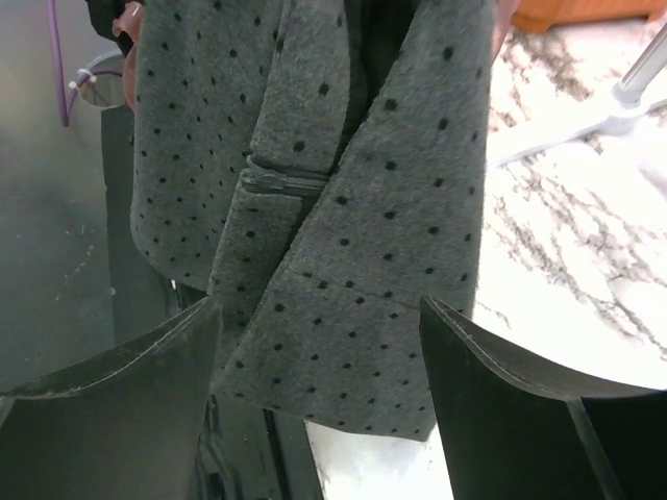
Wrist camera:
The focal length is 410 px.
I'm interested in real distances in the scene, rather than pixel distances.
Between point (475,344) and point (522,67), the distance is 51.1 cm.
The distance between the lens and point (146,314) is 38.8 cm.
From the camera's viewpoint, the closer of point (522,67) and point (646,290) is point (646,290).
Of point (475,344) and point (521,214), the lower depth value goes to point (475,344).
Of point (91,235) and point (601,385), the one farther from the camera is point (91,235).
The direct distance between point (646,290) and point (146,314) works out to 47.1 cm.
